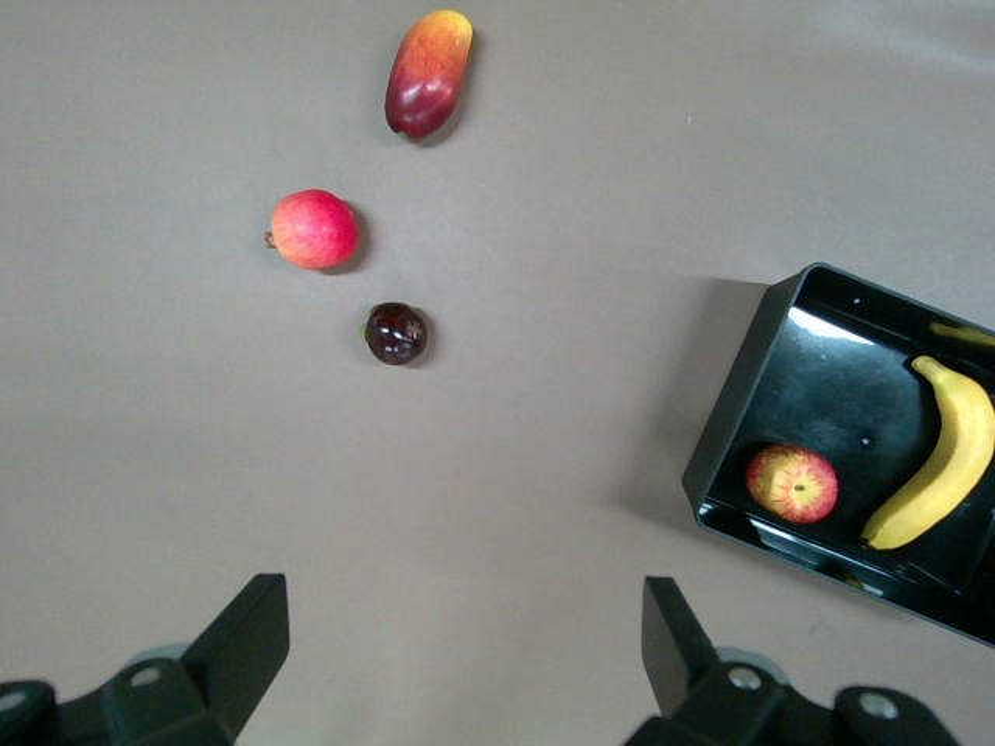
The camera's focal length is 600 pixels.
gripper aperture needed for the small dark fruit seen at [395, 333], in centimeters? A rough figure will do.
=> around 6 centimeters
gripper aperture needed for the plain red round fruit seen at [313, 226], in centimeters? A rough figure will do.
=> around 8 centimeters
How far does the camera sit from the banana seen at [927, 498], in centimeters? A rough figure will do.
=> around 55 centimeters
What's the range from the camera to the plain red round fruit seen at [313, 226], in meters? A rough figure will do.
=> around 0.55 meters
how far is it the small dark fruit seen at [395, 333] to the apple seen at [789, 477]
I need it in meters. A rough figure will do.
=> around 0.38 meters
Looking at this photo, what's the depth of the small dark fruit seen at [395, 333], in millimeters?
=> around 568 millimeters
